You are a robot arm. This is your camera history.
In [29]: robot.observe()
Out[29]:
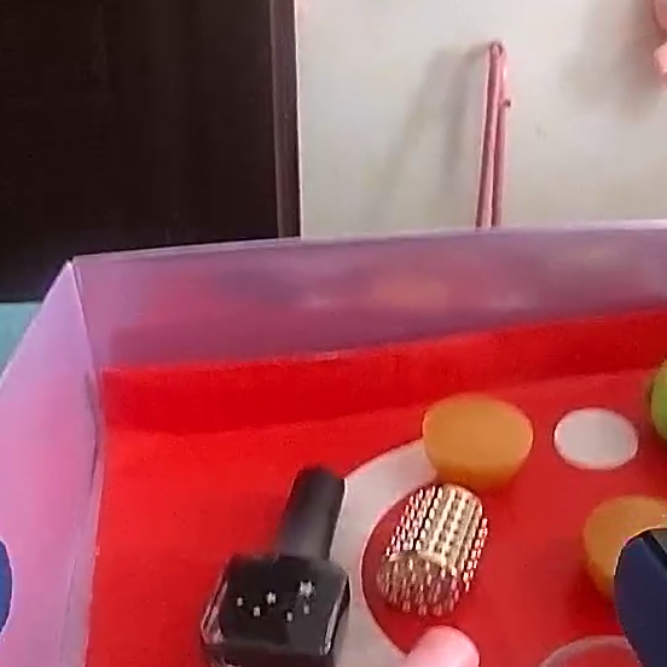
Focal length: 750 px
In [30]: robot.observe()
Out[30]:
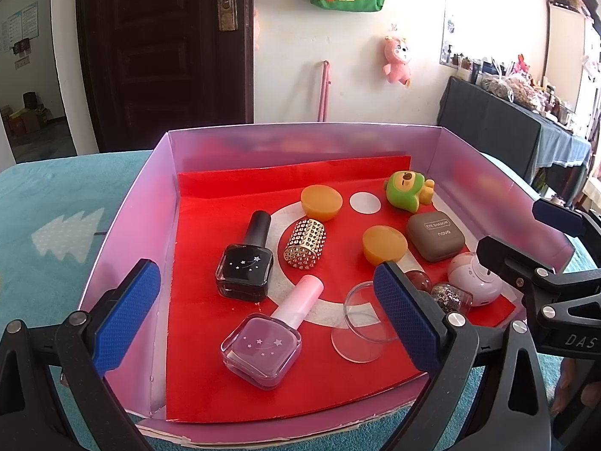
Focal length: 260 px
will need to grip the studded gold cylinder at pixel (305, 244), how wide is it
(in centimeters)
I'd say 2.5 cm.
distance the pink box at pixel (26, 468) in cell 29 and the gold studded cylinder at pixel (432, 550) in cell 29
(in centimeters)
~11.1 cm
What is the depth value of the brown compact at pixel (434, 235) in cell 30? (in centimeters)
I'd estimate 18.1 cm.
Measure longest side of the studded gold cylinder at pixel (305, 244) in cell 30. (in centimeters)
I make the studded gold cylinder at pixel (305, 244) in cell 30 about 3.8 cm.
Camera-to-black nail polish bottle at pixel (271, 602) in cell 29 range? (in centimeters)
Roughly 18.0 cm.
